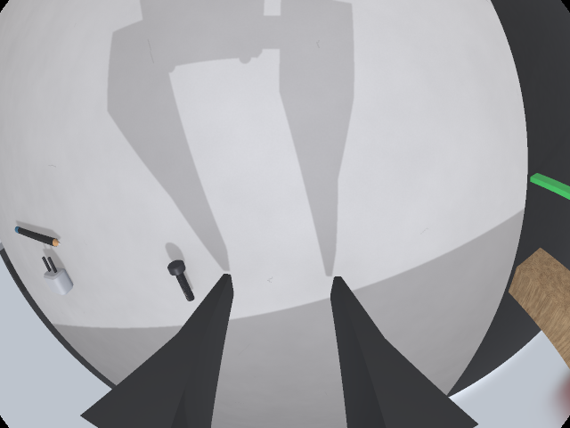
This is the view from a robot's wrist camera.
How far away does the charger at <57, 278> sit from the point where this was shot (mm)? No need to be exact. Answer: about 126 mm
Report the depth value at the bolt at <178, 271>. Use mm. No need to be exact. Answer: about 118 mm
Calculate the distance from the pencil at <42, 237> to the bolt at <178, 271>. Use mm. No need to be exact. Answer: about 187 mm
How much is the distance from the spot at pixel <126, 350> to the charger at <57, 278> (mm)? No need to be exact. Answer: about 134 mm
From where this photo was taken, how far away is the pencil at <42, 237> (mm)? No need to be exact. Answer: about 121 mm
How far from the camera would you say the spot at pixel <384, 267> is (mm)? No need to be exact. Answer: about 126 mm
